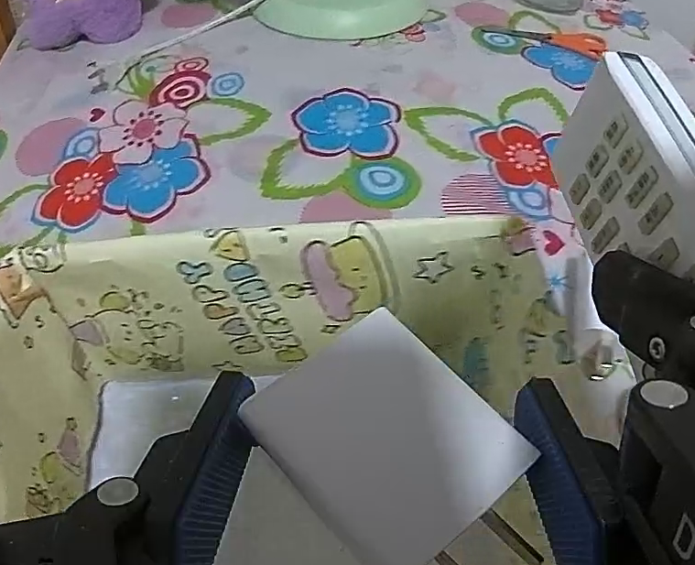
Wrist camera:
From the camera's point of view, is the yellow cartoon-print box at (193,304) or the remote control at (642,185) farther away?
The yellow cartoon-print box.
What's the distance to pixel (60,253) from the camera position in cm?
Approx. 18.2 cm.
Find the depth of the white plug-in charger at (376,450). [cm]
Approx. 9.8 cm.
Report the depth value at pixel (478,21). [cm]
Approx. 48.9 cm.
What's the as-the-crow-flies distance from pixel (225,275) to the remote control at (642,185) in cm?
Approx. 13.5 cm.
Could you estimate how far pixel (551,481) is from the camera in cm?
Approx. 8.8 cm.
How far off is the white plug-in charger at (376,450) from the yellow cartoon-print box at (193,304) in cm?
Approx. 12.1 cm.
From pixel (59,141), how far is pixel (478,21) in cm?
Approx. 38.9 cm.
